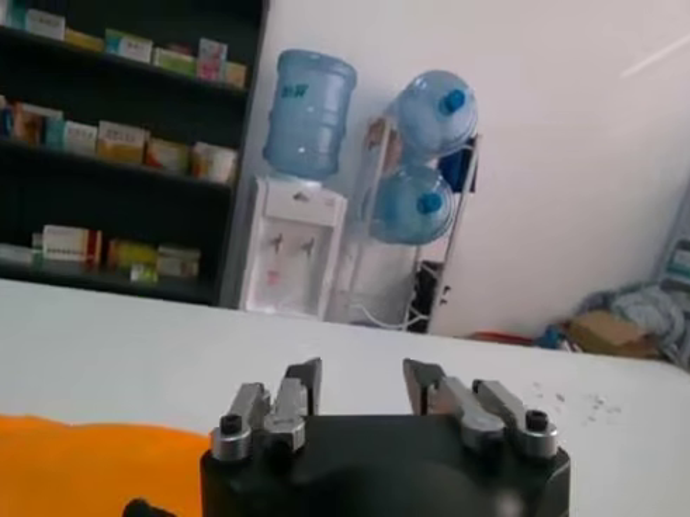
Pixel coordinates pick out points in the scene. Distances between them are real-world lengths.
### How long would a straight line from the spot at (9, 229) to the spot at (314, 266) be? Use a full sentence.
Measured point to point, the spot at (9, 229) and the spot at (314, 266) are 1.09 m apart.

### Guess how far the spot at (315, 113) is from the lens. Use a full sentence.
Relative to the camera, the spot at (315, 113) sits at a depth of 1.49 m.

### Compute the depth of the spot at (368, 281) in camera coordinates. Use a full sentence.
In this image, the depth of the spot at (368, 281) is roughly 1.98 m.

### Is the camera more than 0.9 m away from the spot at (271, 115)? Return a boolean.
True

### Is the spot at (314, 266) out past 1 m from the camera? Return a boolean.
True

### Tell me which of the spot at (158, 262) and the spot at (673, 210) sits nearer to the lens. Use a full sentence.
Between the spot at (158, 262) and the spot at (673, 210), the one that comes first in depth is the spot at (158, 262).

